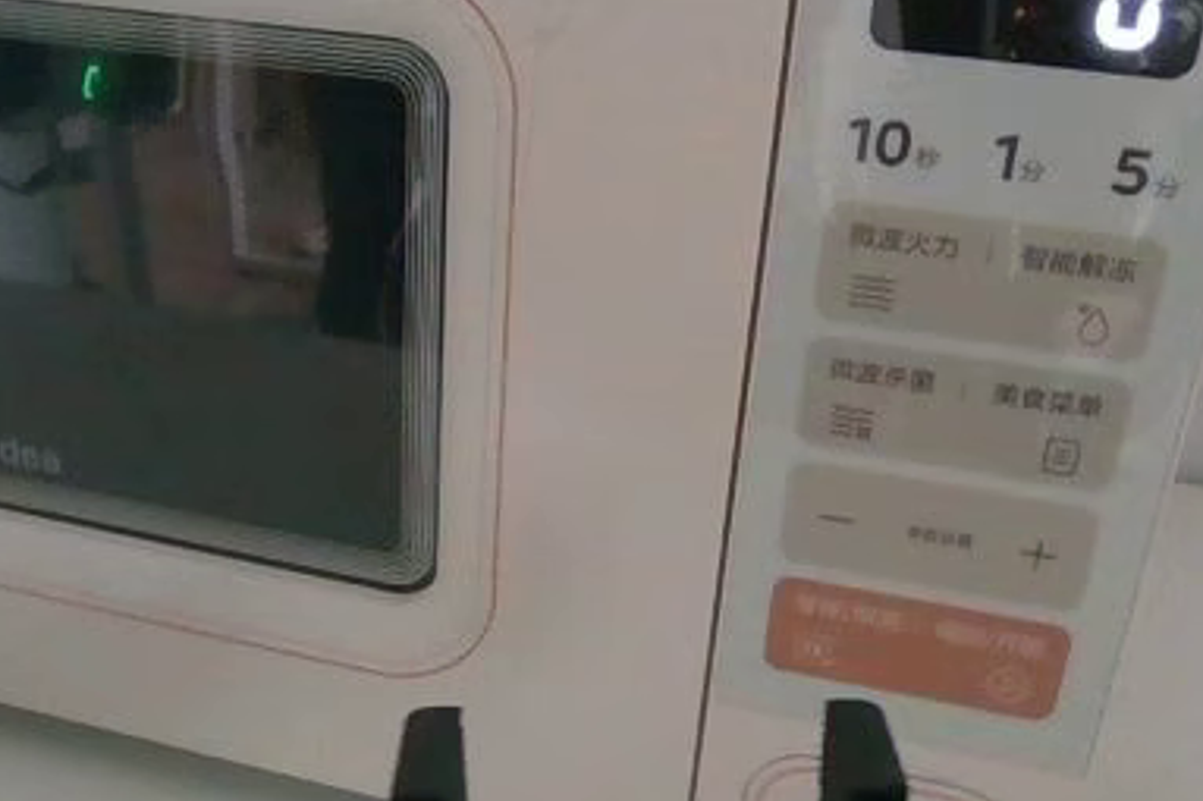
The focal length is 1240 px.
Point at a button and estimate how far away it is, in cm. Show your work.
Location: (909, 529)
Edge pixels: (787, 508), (1090, 562)
Apparent size = √((1090 − 787)² + (562 − 508)²) = 308 px
Actual size ≈ 5.8 cm
Depth = focal length × actual size / apparent size = 1240 × 5.8 / 308 = 23.4 cm
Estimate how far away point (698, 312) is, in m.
0.238
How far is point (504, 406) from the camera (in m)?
0.256
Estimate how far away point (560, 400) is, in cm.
25.2
